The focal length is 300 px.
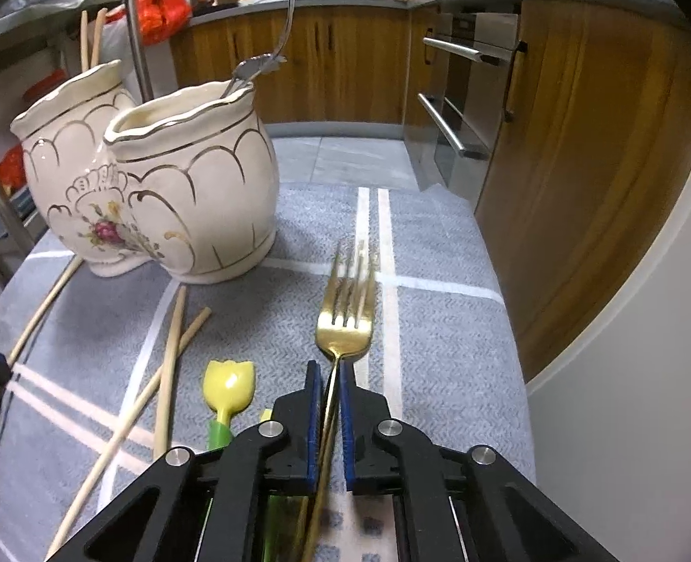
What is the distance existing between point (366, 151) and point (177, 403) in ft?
4.756

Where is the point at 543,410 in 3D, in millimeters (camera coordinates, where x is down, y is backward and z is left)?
(94, -177, -150)

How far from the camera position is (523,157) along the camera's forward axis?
14.90 inches

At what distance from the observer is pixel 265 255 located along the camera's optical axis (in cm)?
17.7

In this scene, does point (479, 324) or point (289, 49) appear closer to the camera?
point (479, 324)

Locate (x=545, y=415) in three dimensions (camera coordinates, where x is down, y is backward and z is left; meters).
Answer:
(0.097, -0.172, -0.150)

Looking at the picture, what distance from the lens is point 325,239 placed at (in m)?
0.184

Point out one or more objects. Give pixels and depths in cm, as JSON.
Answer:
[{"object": "gold fork", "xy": [344, 315], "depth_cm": 14.2}, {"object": "yellow tulip pick", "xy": [227, 383], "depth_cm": 11.9}]

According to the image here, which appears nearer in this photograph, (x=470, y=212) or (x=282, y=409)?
(x=282, y=409)

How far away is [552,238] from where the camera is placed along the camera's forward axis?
0.320 metres

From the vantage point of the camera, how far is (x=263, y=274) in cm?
16.7

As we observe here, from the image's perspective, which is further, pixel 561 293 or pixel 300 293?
pixel 561 293

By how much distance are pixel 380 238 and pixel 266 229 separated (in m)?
0.069

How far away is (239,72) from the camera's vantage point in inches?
4.99

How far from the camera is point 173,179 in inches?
4.19

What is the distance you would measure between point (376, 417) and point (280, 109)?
1.618 m

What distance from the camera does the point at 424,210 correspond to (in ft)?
0.684

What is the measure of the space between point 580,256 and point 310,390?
0.328m
